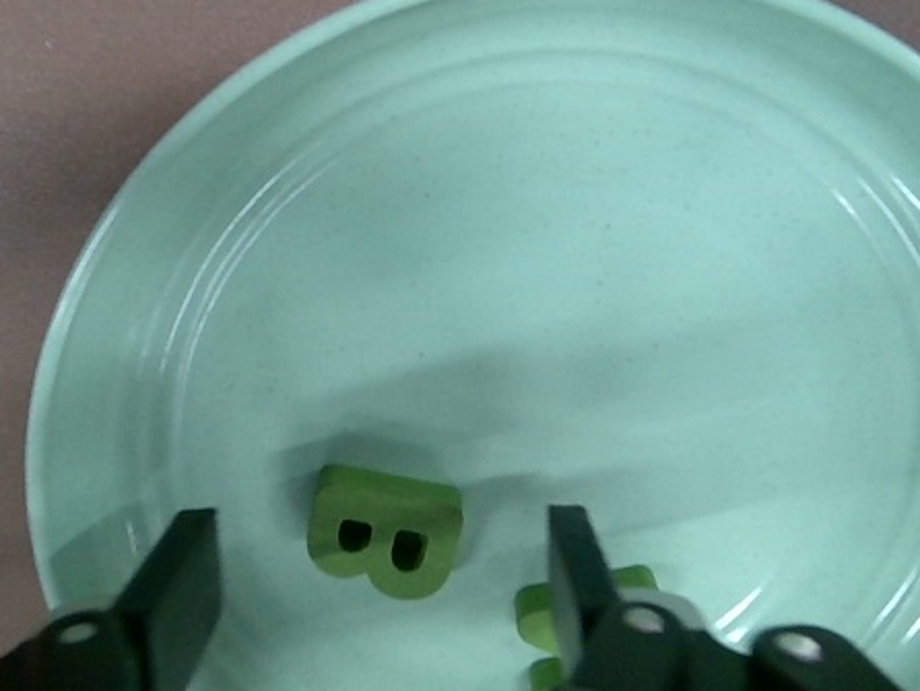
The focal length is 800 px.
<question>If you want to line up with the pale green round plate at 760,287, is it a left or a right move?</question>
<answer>right</answer>
